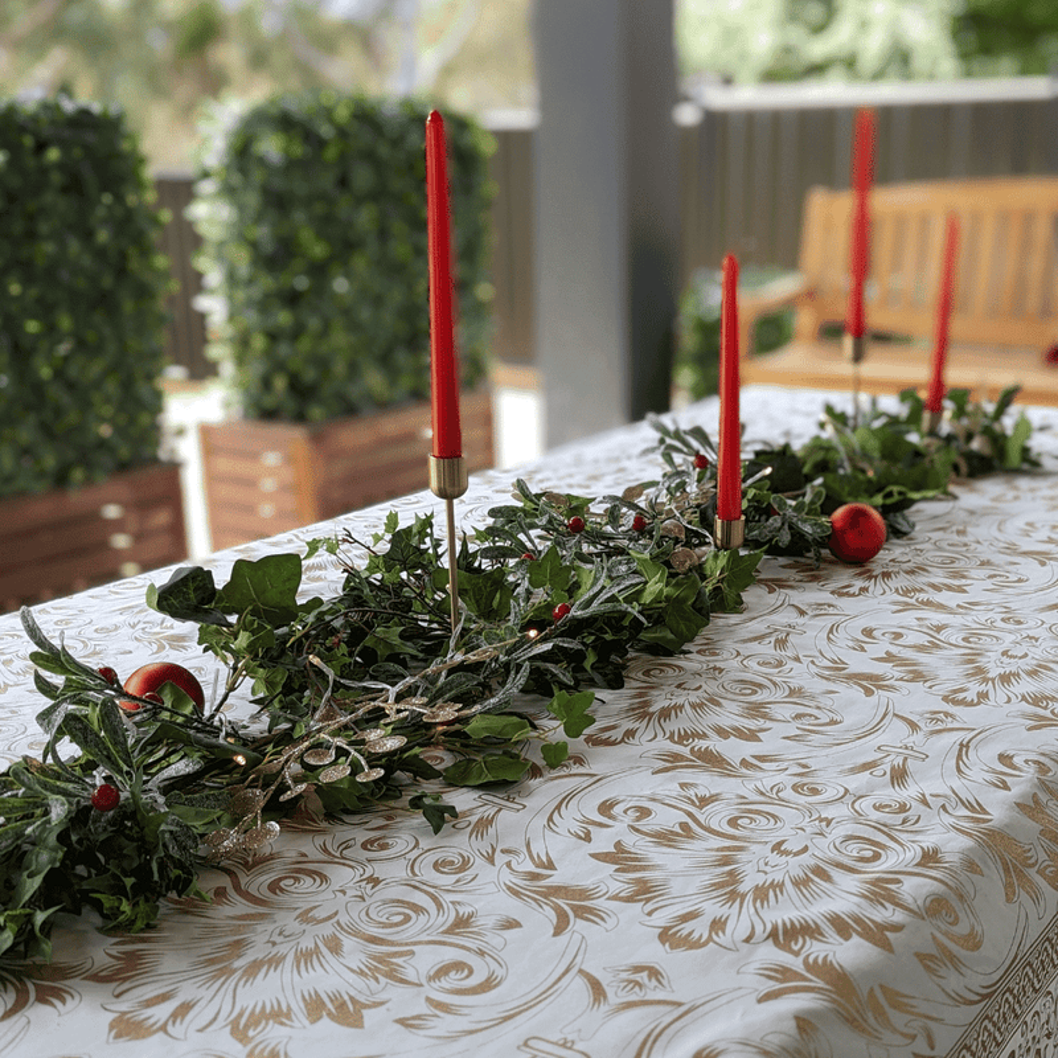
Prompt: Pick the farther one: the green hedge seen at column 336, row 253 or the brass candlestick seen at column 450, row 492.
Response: the green hedge

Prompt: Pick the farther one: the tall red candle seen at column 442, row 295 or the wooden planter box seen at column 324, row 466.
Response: the wooden planter box

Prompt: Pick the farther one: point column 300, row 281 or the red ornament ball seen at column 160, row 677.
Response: point column 300, row 281

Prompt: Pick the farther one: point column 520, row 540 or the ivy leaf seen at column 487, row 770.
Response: point column 520, row 540

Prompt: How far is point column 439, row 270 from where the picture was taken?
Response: 1.182 m

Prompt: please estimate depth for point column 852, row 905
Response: 1.027 m

